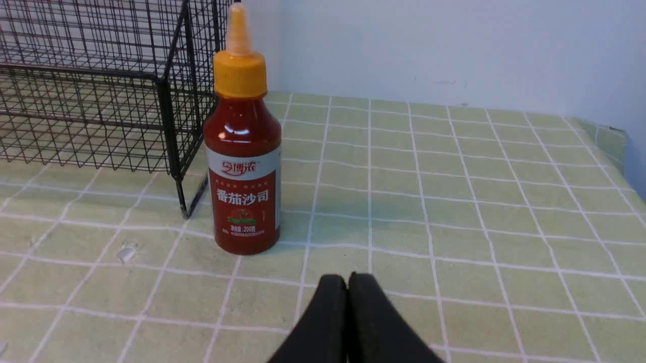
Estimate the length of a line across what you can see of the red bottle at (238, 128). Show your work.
Real size ~ 4.9 cm
Opposite edges: (204, 128), (280, 128)
Size in pixels = 280 - 204 = 76 px
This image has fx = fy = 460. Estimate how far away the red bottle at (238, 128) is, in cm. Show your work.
Depth = focal length * real size / size in pixels = 460 * 4.9 / 76 = 29.7 cm
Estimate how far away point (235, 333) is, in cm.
28.5
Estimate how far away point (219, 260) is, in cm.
33.4
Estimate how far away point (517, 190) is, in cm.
45.2
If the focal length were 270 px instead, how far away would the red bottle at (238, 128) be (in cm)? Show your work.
Depth = focal length * real size / size in pixels = 270 * 4.9 / 76 = 17.4 cm
